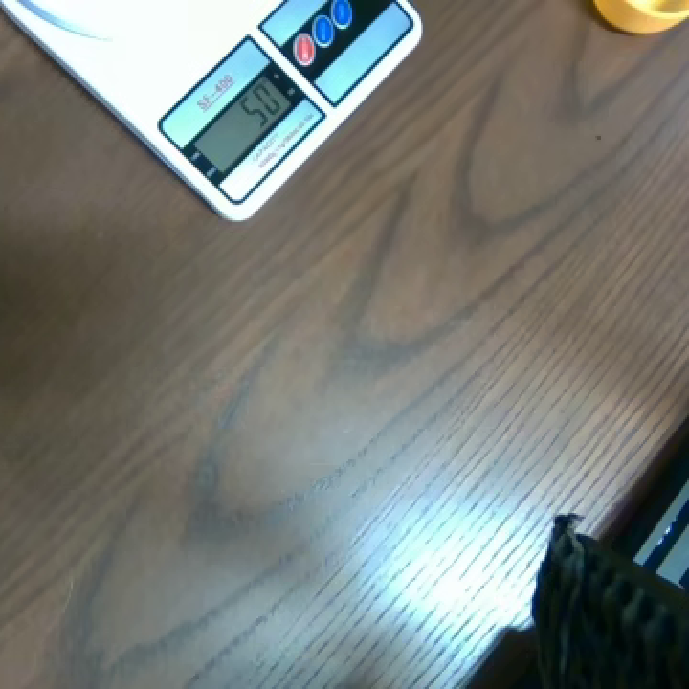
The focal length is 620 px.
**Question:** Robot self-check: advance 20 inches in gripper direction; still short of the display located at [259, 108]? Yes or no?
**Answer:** No

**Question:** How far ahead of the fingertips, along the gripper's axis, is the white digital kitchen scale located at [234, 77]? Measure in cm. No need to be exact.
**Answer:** 26

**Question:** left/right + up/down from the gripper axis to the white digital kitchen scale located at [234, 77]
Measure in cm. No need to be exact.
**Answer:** 1 left / 6 up

